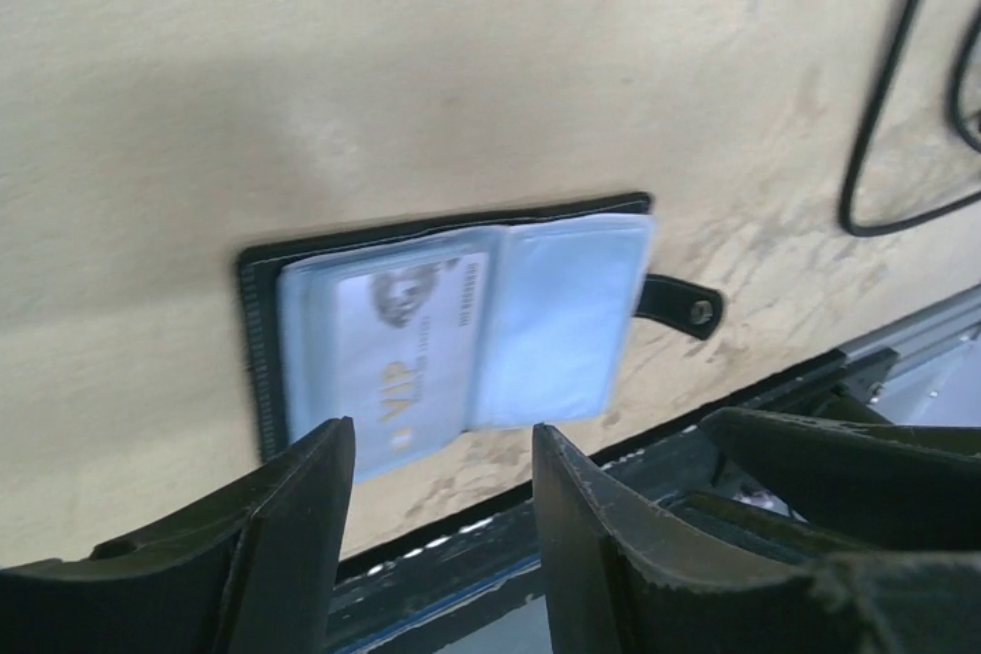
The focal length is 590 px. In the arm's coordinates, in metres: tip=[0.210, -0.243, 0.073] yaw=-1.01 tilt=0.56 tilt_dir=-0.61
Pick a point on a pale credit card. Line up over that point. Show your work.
Pale credit card: pixel (409, 309)
Going straight down, the gripper lands at: (362, 327)
Offset right in the image: about 0.016 m
Offset up in the image: about 0.002 m
Image right, in the arm's axes = (cos(yaw), sin(yaw)) = (cos(-1.01), sin(-1.01)) = (0.532, -0.847)
Image up, in the arm's axes = (-sin(yaw), cos(yaw)) = (0.847, 0.532)
Move = offset right * image right + offset up * image up = 0.016 * (0.532, -0.847) + 0.002 * (0.847, 0.532) = (0.010, -0.012) m
Target = tip + move = (0.210, -0.243) + (0.010, -0.012) = (0.220, -0.255) m
Length of the move = sqrt(0.010^2 + (-0.012)^2) = 0.016 m
Lined up before the move (within 0.02 m)? 0.016 < 0.02, so yes
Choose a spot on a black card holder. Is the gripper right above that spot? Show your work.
Black card holder: pixel (680, 303)
Going straight down, the gripper lands at: (362, 327)
Offset right in the image: about 0.137 m
Offset up in the image: about -0.030 m, after correcting for the viewing angle (in raw pixels, the point is above the landing spot)
Image right, in the arm's axes = (cos(yaw), sin(yaw)) = (cos(-1.01), sin(-1.01)) = (0.532, -0.847)
Image up, in the arm's axes = (-sin(yaw), cos(yaw)) = (0.847, 0.532)
Move = offset right * image right + offset up * image up = 0.137 * (0.532, -0.847) + (-0.030) * (0.847, 0.532) = (0.047, -0.132) m
Target = tip + move = (0.210, -0.243) + (0.047, -0.132) = (0.257, -0.375) m
Length of the move = sqrt(0.047^2 + (-0.132)^2) = 0.140 m
Lined up (within 0.02 m)? 0.140 >= 0.02, so no
